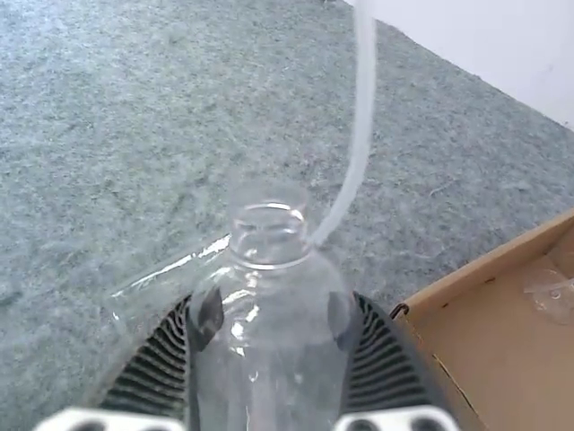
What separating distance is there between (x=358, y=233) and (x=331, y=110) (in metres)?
0.123

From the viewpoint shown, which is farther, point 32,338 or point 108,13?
point 108,13

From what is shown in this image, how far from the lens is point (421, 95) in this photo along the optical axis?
0.376 m

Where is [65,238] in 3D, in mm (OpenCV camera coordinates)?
(-140, 16, 262)

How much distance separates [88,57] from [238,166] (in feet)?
0.595

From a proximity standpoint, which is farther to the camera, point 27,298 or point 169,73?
point 169,73

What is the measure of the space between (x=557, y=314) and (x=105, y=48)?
410 mm

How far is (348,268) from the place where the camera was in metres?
0.263

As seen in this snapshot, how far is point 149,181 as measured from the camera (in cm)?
29.1

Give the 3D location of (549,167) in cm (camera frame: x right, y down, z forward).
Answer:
(21.9, -3.8, 33.6)

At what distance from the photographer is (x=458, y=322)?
0.246m

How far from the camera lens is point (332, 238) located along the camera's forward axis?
0.895 ft

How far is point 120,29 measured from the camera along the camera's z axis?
38.8 cm

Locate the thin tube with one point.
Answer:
(360, 136)

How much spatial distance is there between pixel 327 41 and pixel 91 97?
227 mm

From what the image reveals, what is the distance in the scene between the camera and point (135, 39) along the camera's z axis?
0.380 meters

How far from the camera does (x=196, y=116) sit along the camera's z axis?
33.1 cm
